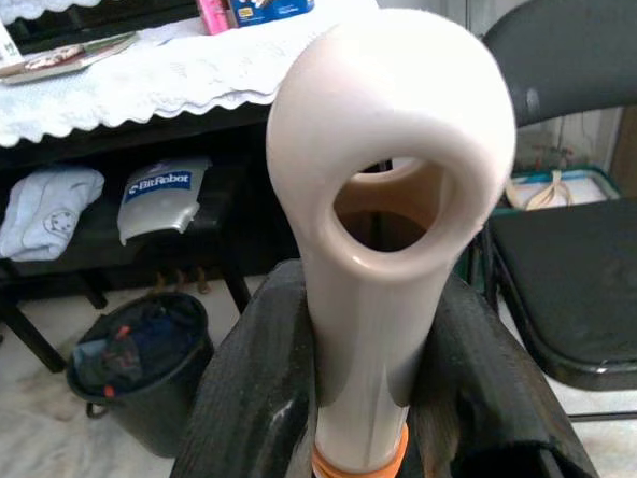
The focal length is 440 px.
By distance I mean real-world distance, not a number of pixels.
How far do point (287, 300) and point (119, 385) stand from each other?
0.90 meters

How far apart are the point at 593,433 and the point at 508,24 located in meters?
0.78

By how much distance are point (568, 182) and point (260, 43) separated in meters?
0.86

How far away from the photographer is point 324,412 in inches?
3.38

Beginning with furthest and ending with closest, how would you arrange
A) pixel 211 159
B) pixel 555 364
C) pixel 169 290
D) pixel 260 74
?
pixel 169 290 → pixel 211 159 → pixel 260 74 → pixel 555 364

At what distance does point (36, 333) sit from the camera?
3.811 ft

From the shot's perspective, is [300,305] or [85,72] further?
[85,72]

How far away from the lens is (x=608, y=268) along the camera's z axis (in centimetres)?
66.1

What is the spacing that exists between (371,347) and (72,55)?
1.01 metres

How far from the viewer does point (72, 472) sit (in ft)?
3.16

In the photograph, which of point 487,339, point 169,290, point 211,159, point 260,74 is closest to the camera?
point 487,339

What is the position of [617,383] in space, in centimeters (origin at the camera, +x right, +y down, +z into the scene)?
(36.1, 17.5, 51.2)

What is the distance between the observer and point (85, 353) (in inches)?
35.25

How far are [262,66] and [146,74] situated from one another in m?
0.21

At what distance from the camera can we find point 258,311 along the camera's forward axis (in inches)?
2.80

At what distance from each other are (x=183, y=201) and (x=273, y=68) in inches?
12.62

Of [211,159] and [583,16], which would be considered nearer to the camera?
[583,16]

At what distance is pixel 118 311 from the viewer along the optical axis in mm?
969

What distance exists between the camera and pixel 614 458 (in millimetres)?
799

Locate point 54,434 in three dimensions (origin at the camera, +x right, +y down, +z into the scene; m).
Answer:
(-0.639, 0.473, 1.056)

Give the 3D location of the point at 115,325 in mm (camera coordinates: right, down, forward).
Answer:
(-435, 187, 939)

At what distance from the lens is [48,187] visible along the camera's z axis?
0.95 meters

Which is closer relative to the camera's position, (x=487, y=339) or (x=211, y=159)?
(x=487, y=339)
